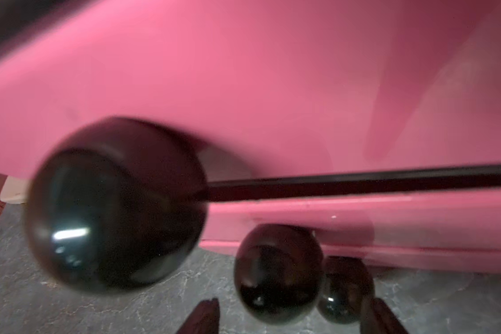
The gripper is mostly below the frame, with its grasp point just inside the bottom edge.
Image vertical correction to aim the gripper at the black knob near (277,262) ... Up.
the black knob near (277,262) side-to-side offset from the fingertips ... Left by 0.3cm.
